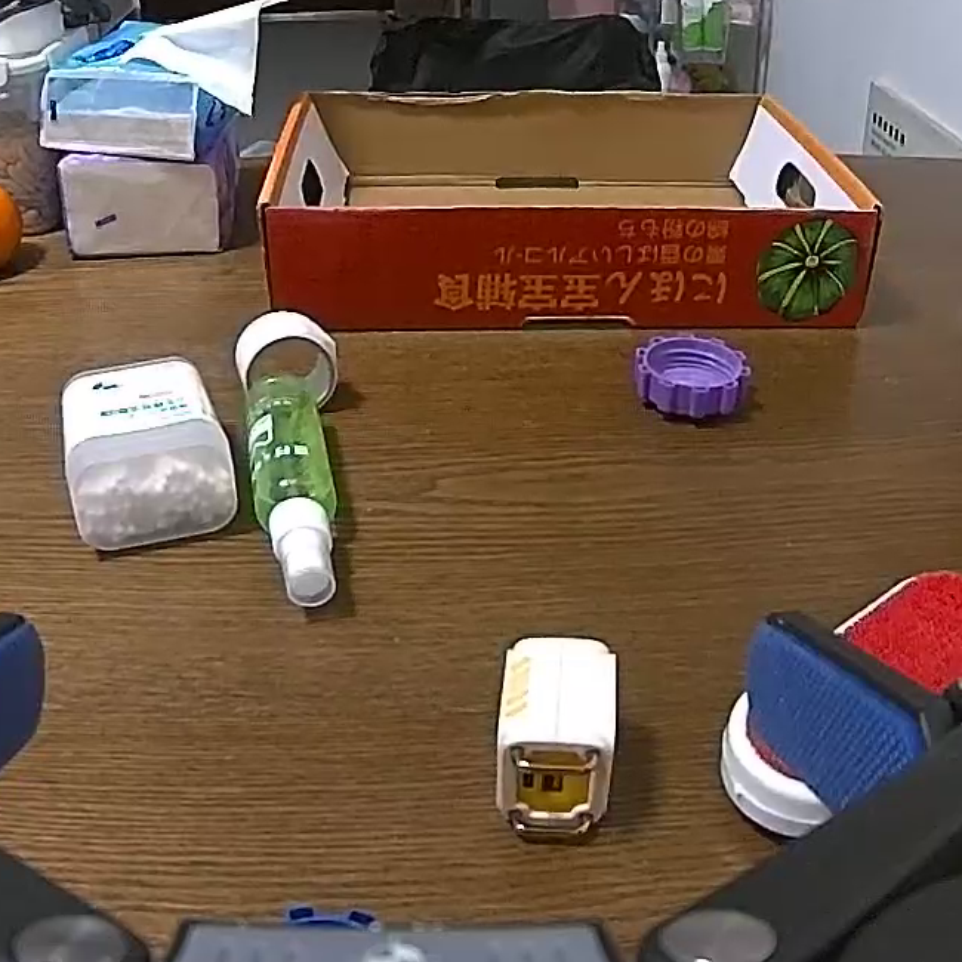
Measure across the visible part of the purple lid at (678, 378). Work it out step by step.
True span ≈ 5.4 cm
Endpoints: (635, 378), (748, 378)
Span in pixels = 748 − 635 = 113 px
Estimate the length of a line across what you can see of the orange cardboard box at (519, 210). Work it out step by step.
True span ≈ 33.3 cm
Endpoints: (259, 210), (879, 210)
Span in pixels = 879 − 259 = 620 px
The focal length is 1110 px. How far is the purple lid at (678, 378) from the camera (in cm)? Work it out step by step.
Depth = focal length × true span ÷ span in pixels = 1110 × 5.4 ÷ 113 = 53.0 cm
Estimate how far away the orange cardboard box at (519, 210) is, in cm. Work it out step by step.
Depth = focal length × true span ÷ span in pixels = 1110 × 33.3 ÷ 620 = 59.6 cm
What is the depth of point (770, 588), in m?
0.407
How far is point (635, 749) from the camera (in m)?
0.340
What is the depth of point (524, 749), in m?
0.298
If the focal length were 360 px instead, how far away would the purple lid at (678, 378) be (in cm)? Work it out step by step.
Depth = focal length × true span ÷ span in pixels = 360 × 5.4 ÷ 113 = 17.2 cm
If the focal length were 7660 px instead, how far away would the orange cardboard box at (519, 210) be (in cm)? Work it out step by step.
Depth = focal length × true span ÷ span in pixels = 7660 × 33.3 ÷ 620 = 411.4 cm
